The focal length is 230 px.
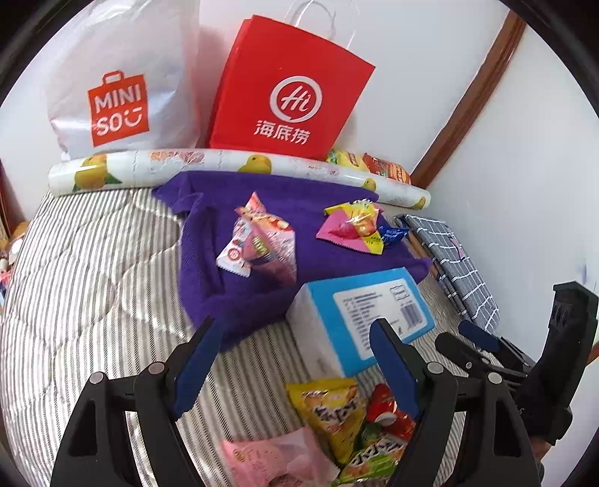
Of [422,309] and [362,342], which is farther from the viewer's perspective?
[422,309]

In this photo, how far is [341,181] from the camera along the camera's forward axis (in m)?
0.411

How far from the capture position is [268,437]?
0.149 m

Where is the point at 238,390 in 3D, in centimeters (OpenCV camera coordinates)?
(-4.9, 11.1, 17.0)

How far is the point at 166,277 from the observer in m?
0.211

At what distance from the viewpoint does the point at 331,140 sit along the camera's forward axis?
39.2cm

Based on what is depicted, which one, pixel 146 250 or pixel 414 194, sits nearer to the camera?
pixel 146 250

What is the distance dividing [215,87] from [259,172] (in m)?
0.211

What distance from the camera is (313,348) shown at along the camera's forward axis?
18.9 centimetres

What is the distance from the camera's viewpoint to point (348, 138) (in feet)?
1.755

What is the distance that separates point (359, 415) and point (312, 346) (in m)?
0.074

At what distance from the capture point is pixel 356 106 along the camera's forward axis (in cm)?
45.6

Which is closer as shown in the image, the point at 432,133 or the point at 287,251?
the point at 287,251

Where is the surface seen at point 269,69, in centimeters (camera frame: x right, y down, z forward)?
(-3.7, -27.3, 24.6)

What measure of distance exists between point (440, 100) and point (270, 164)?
0.609 m

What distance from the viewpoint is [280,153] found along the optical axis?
0.380m

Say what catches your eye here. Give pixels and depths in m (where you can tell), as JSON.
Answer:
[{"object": "white plastic bag", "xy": [120, 82]}, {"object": "pink packet", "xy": [277, 457], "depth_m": 0.121}, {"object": "pink-and-white packet", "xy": [262, 244], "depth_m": 0.205}, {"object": "printed roll", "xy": [225, 169], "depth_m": 0.301}, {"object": "red paper bag", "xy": [288, 90], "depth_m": 0.284}, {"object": "purple towel", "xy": [210, 270], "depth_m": 0.212}]

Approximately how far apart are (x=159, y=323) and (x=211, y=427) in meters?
0.104
